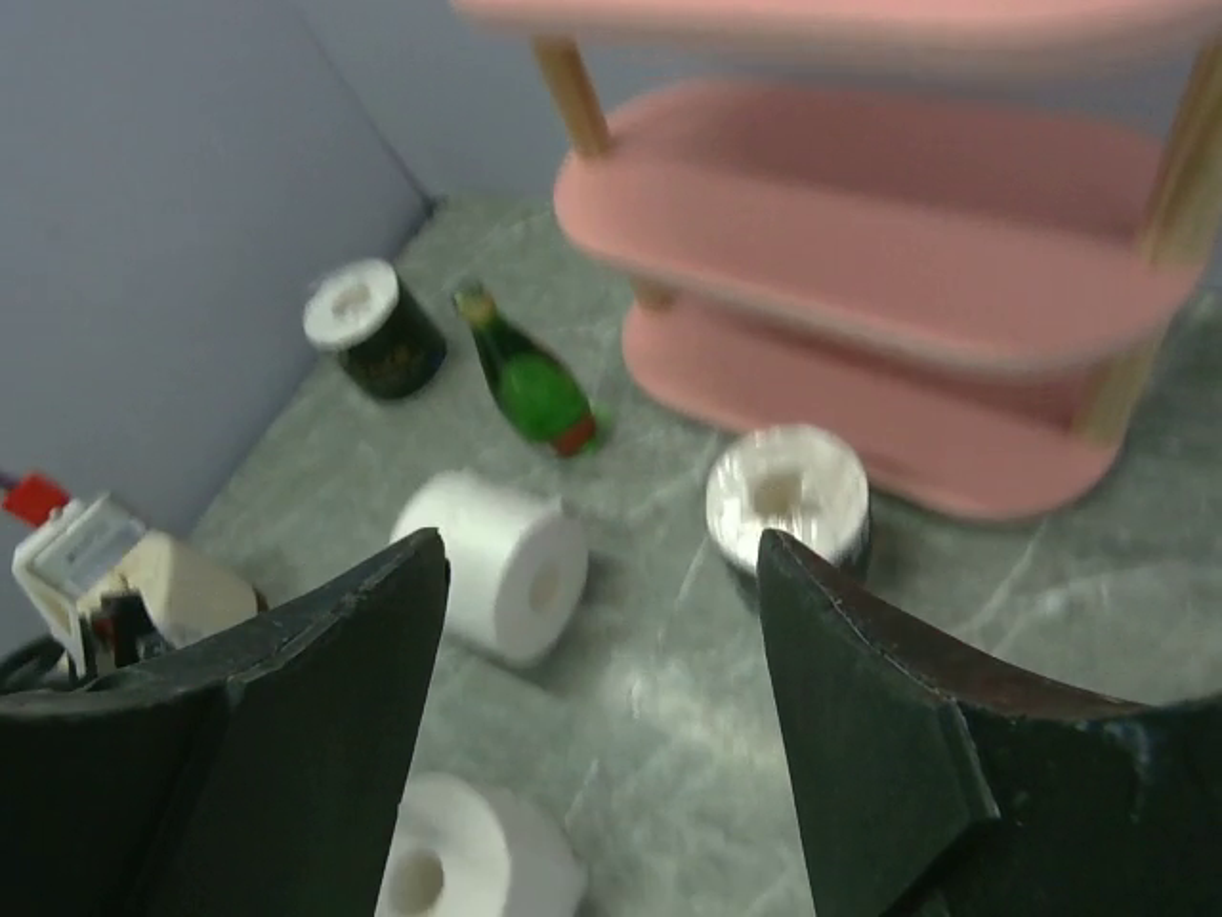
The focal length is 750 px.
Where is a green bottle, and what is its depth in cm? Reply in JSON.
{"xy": [541, 400], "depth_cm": 58.9}
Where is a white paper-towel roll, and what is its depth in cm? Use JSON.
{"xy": [520, 558], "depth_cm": 49.9}
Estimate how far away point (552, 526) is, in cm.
52.1
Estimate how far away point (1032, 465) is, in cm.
50.0
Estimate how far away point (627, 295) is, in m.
0.74
